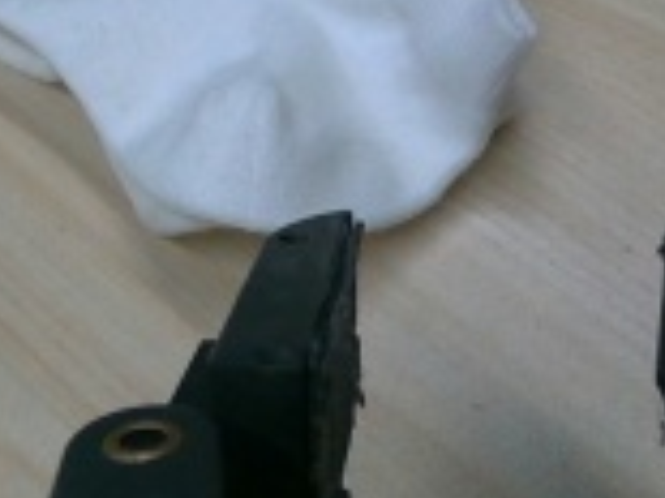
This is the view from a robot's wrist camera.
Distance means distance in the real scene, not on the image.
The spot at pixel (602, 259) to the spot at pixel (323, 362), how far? ~7.9 centimetres
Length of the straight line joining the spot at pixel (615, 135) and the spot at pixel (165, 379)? ~8.2 centimetres
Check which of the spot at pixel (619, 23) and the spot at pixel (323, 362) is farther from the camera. The spot at pixel (619, 23)
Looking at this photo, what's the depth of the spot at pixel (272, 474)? ~7.3 centimetres
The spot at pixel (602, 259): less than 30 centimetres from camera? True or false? True
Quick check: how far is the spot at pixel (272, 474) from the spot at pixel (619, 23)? ~12.2 centimetres
